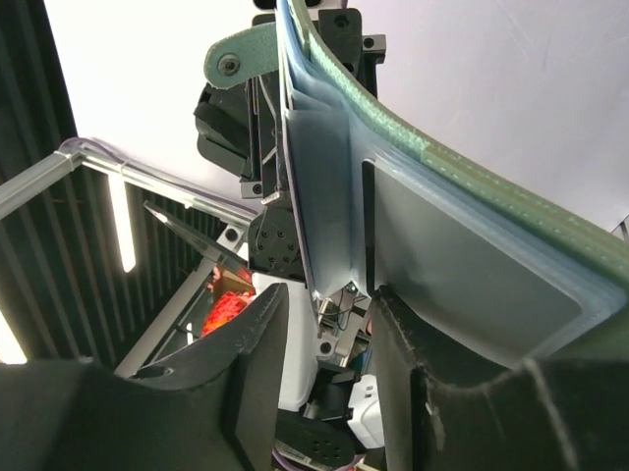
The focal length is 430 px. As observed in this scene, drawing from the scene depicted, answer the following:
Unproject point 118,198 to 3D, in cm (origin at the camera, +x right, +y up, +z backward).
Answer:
(-135.4, 25.4, -301.3)

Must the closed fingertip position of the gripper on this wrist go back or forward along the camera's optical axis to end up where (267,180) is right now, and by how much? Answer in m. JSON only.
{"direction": "forward", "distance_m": 0.087}

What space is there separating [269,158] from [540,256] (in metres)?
0.170

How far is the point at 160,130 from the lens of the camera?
0.756 metres

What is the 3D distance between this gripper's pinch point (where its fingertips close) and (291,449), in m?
0.372

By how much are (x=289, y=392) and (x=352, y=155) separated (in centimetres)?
37.3

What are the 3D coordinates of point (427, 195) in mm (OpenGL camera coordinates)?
(27, 9, -100)

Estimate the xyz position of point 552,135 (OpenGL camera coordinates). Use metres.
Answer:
(0.314, 0.131, -0.542)

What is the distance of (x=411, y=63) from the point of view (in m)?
0.544

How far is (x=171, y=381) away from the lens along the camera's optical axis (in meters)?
0.067

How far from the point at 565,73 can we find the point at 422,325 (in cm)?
52.3

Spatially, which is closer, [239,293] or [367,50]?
[367,50]

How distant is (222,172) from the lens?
76.9 centimetres

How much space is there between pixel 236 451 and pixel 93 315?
3695 mm

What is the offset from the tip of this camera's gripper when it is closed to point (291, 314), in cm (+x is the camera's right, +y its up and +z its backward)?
(-2.5, -5.3, -24.2)

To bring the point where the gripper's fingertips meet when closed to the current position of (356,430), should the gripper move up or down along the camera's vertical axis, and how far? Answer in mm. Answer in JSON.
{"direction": "down", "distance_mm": 183}

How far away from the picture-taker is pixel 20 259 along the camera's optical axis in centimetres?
246.1

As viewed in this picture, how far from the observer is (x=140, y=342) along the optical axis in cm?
413.6

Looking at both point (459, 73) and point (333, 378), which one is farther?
point (459, 73)

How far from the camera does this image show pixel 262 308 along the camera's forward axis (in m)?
0.117

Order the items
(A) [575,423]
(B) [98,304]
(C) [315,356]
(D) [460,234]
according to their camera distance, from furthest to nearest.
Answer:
(B) [98,304]
(C) [315,356]
(D) [460,234]
(A) [575,423]

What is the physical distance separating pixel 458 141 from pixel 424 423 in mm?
585

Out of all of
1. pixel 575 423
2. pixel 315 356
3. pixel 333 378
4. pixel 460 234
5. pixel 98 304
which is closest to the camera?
pixel 575 423

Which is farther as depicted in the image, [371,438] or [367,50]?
[371,438]

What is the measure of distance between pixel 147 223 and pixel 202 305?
126.7 cm

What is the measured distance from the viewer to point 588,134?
525 mm

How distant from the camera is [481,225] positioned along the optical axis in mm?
91
